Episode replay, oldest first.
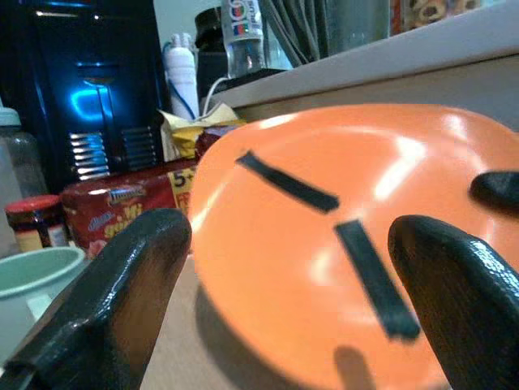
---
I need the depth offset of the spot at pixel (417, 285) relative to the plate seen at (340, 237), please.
-11.4 centimetres
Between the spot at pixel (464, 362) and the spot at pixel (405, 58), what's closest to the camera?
the spot at pixel (464, 362)
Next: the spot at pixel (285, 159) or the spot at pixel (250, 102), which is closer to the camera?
the spot at pixel (285, 159)
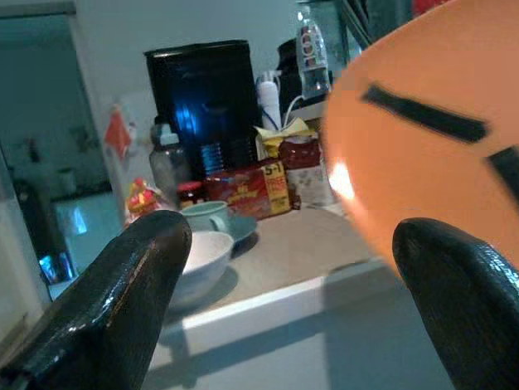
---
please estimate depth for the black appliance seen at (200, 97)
89.1 centimetres
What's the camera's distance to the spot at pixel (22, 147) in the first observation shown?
44.6 centimetres
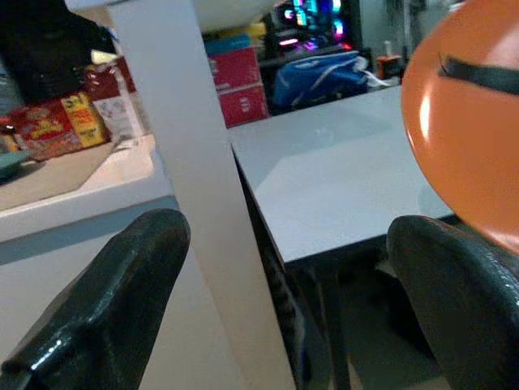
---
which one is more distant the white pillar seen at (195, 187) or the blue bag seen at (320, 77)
the blue bag
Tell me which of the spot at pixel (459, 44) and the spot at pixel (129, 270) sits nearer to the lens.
the spot at pixel (129, 270)
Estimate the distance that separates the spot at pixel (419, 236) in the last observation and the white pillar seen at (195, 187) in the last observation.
38.3 centimetres
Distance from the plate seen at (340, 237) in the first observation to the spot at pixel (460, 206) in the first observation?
7.6 centimetres
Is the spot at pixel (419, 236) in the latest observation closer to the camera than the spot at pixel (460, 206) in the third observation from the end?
yes
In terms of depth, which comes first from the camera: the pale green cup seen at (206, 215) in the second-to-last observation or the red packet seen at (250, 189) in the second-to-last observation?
the pale green cup
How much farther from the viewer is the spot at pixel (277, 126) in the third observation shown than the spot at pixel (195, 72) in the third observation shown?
42.4 centimetres
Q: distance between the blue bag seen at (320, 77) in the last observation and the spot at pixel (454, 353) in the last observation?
101.5 centimetres
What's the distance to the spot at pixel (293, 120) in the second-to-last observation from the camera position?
97.0 centimetres
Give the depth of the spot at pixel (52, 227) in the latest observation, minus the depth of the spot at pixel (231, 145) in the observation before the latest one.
-46.9 centimetres
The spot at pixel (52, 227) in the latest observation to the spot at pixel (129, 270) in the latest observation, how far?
47.3 centimetres
